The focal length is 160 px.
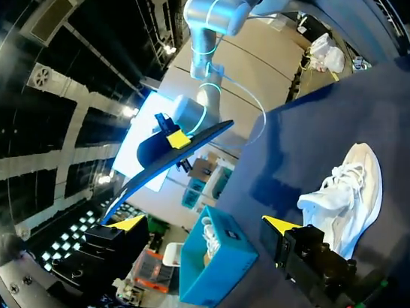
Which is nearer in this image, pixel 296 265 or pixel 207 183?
pixel 296 265

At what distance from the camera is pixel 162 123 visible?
300mm

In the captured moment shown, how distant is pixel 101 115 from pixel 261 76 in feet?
17.513

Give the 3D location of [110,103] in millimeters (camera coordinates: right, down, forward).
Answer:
(-3497, -1909, 4951)

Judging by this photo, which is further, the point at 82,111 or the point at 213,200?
the point at 82,111

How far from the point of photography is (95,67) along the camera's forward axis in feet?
11.164

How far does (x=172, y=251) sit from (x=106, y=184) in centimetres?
621.4

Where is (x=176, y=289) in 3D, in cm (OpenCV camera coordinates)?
(-57.2, 265.4, 223.5)

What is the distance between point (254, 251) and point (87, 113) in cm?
564.3

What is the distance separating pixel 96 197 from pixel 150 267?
5777 millimetres

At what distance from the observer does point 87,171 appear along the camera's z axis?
5.302 metres

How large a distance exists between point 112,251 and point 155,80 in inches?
254.53

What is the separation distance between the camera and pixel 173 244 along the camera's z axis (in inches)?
80.32

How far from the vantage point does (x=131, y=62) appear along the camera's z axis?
4.694m

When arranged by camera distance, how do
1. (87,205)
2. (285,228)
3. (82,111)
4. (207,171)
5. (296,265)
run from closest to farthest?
(296,265) → (285,228) → (207,171) → (82,111) → (87,205)

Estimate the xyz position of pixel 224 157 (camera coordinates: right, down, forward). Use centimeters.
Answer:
(29.6, 6.1, 235.3)

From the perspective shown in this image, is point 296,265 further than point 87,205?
No

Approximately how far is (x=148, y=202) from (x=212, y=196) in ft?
4.000

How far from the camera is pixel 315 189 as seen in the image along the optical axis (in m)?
0.336

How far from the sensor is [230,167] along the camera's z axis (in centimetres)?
202.6

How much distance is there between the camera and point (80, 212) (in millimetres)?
5209

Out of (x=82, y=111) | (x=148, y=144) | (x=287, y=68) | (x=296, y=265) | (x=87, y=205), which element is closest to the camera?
(x=296, y=265)

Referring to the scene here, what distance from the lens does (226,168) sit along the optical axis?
202.2cm
